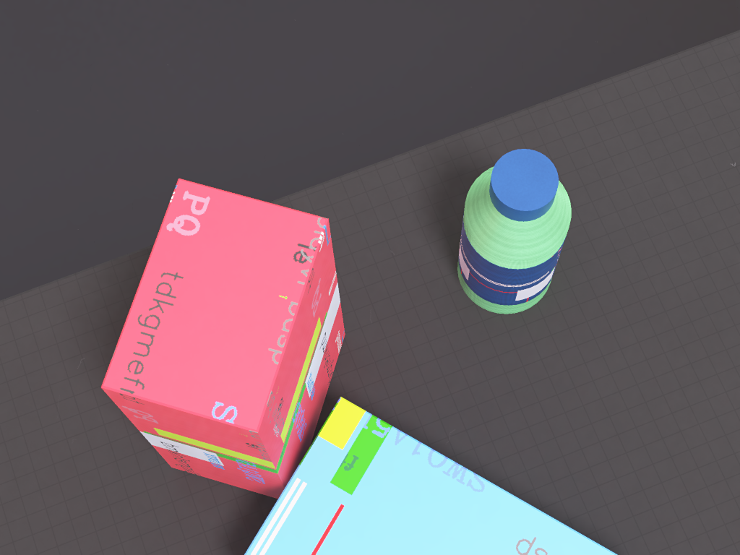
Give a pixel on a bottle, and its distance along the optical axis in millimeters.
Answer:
(513, 232), 601 millimeters

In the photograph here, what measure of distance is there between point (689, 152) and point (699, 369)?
123mm

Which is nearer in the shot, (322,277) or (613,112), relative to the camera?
(322,277)

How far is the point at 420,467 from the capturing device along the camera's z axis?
0.60 m

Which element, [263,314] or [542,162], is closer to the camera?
[263,314]

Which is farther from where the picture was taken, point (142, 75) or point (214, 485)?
point (142, 75)

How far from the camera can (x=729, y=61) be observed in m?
0.74

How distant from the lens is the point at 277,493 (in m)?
0.64

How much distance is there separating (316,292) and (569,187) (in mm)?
215

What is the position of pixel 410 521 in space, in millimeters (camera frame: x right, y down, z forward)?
(19, 111, 597)

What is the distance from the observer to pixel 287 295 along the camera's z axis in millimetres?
521

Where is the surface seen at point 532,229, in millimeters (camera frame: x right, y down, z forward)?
(74, -22, 600)

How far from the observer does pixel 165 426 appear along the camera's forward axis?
555mm

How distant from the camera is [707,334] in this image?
0.69 metres

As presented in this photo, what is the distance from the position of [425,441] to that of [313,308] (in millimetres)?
144

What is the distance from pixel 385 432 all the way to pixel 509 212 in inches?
4.61

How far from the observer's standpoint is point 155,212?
57.01 inches

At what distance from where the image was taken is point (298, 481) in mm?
604
